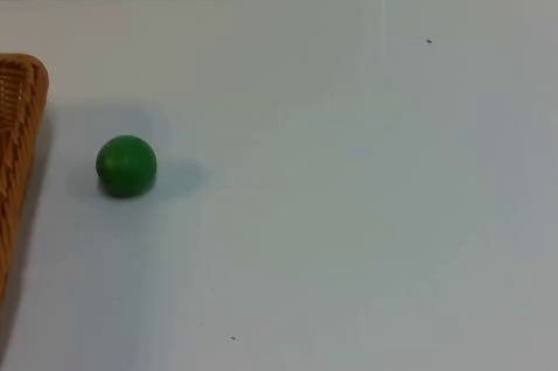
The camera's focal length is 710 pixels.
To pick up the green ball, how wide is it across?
Probably around 1.7 inches.

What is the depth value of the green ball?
20.4 inches from the camera.

